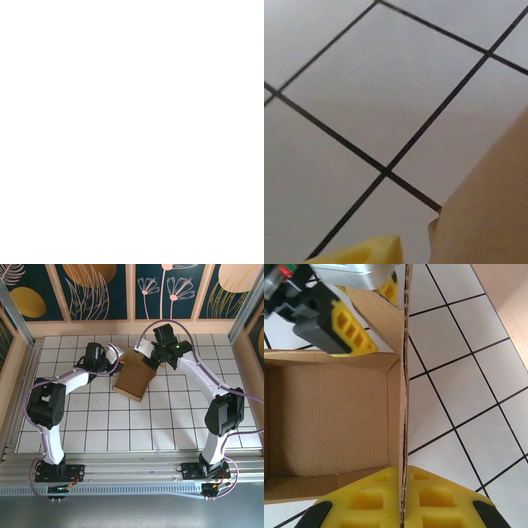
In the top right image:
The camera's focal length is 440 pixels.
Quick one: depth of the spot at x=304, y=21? ~0.332 m
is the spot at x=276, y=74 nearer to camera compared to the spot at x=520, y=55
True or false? false
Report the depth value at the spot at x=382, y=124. ~0.268 m
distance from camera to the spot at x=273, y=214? ~0.256 m
